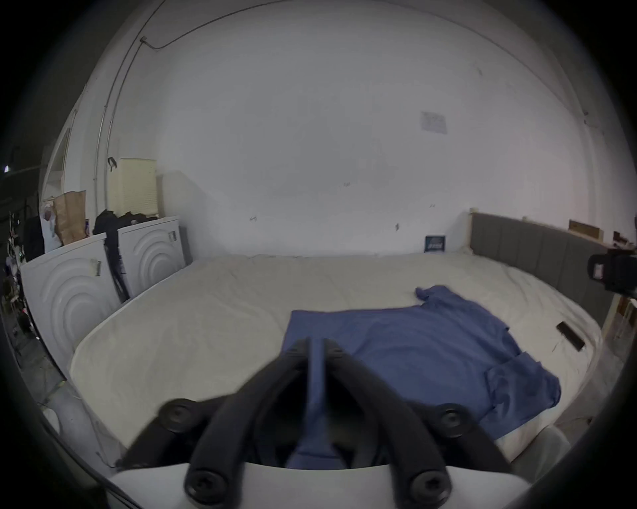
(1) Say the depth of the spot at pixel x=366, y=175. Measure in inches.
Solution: About 43.8 inches from the camera.
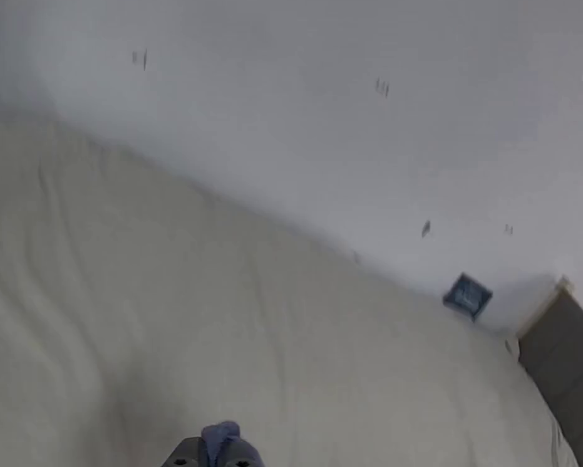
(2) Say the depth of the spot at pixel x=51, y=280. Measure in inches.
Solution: About 16.3 inches from the camera.
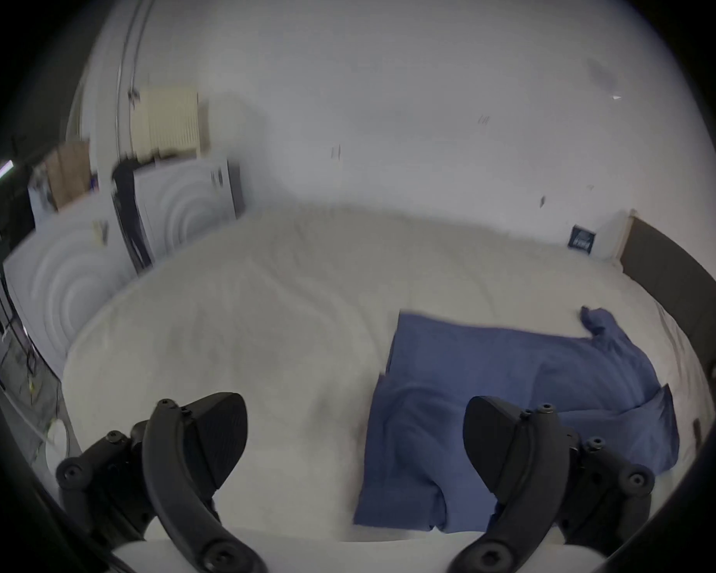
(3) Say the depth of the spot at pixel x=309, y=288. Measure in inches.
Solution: About 16.4 inches from the camera.
